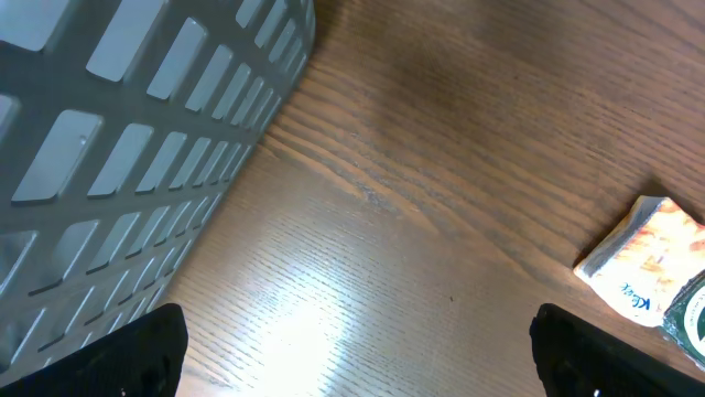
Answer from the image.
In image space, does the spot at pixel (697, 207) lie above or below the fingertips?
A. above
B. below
A

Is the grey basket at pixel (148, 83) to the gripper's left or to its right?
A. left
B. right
A

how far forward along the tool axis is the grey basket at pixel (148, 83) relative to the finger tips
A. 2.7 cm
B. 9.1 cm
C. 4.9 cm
C

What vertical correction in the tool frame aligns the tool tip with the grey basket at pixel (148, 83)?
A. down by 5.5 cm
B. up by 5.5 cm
B

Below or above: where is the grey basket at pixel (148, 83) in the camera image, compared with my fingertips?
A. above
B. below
A

